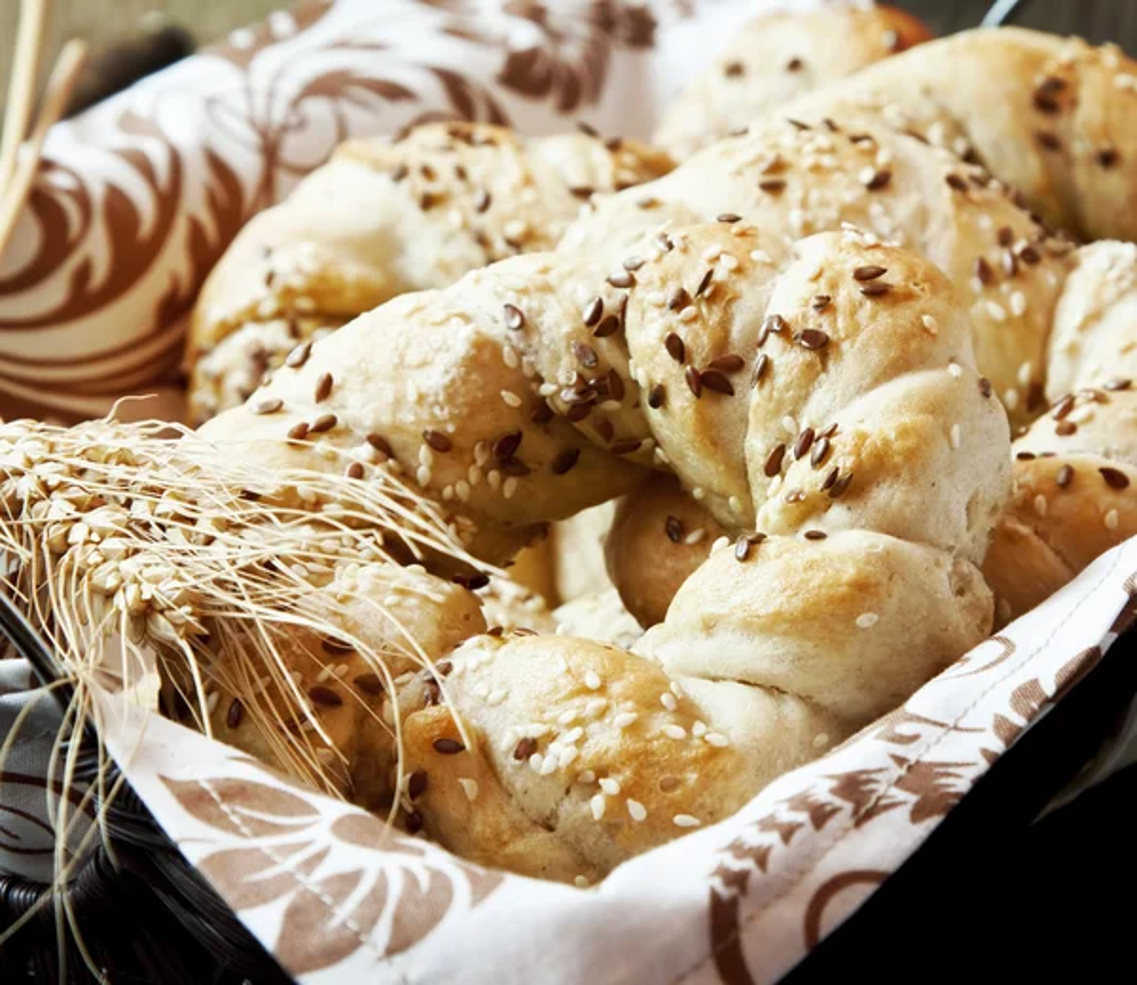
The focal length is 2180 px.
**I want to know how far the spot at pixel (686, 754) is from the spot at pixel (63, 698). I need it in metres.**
approx 0.082 m

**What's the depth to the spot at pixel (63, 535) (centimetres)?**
30.2 cm or so.

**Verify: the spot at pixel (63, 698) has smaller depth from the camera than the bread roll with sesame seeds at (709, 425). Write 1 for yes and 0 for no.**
1

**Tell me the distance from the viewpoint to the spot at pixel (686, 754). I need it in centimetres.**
Estimated at 29.3 cm.

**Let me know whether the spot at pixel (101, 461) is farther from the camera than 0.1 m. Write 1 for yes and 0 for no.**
1

